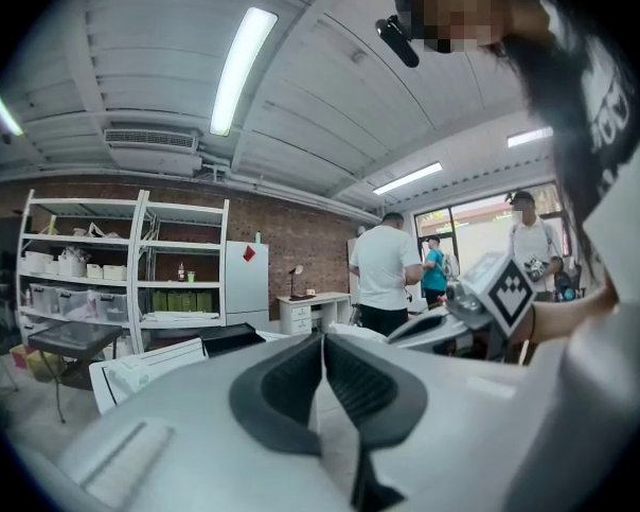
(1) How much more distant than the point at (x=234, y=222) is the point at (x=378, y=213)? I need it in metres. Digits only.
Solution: 2.0
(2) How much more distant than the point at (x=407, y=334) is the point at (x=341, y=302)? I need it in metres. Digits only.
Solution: 2.8
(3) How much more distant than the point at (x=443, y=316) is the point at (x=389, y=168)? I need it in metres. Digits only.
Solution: 2.1
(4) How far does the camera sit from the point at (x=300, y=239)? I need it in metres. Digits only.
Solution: 3.1
